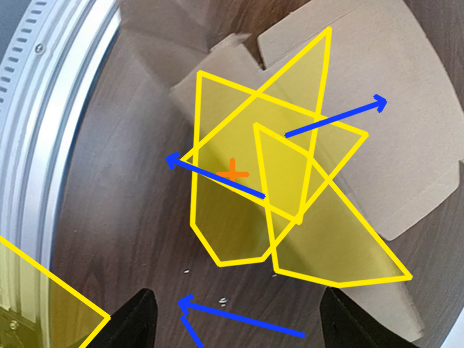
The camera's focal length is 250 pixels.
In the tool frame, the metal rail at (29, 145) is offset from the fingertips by twenty centimetres to the left, four centimetres up and eleven centimetres forward.
